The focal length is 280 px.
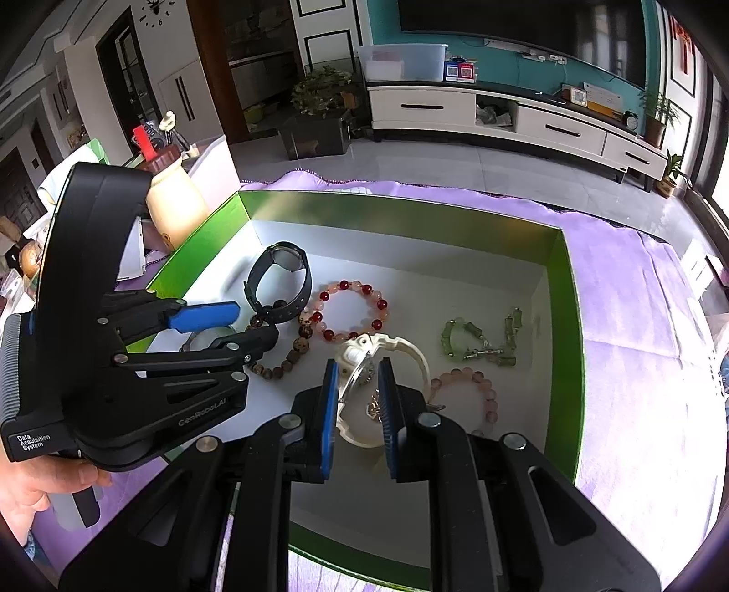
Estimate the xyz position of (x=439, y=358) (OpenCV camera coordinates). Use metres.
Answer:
(0.054, 0.043, 0.183)

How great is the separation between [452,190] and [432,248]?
0.159 meters

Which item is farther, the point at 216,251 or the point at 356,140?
the point at 356,140

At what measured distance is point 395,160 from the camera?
135.9 cm

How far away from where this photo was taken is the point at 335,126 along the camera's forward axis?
4.376 ft

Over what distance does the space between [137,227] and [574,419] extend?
446 millimetres

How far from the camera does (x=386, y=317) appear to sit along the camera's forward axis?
208mm

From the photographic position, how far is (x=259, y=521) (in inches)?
1.58

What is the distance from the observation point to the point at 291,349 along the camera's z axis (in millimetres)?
198

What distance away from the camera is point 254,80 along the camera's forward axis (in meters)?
2.180

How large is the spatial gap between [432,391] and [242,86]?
10.337 feet

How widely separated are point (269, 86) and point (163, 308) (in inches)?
136.57

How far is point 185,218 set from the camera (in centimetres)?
24.9

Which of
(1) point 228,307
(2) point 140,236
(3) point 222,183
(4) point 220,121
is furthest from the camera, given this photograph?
(4) point 220,121

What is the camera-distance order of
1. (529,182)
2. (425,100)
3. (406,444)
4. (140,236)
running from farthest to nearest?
(425,100) → (529,182) → (140,236) → (406,444)

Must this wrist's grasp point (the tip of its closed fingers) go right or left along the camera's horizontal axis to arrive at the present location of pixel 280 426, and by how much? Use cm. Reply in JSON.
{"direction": "left", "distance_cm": 2.4}

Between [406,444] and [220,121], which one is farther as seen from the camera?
[220,121]

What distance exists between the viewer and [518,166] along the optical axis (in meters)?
1.222

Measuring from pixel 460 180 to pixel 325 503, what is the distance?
1320mm

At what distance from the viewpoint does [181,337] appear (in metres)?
0.206

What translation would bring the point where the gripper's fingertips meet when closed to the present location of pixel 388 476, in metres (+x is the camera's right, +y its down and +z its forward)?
(0.015, 0.069, 0.010)

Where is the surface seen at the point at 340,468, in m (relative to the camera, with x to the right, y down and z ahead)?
(-0.012, 0.104, 0.146)

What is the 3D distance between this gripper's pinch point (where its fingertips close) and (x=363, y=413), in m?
0.053

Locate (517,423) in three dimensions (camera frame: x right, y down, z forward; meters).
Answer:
(0.098, 0.080, 0.142)

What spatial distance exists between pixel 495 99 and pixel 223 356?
1.766 meters

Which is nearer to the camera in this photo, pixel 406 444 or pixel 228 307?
pixel 406 444

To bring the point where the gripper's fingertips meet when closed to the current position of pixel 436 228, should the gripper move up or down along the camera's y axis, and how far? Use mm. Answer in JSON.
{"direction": "up", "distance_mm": 85}
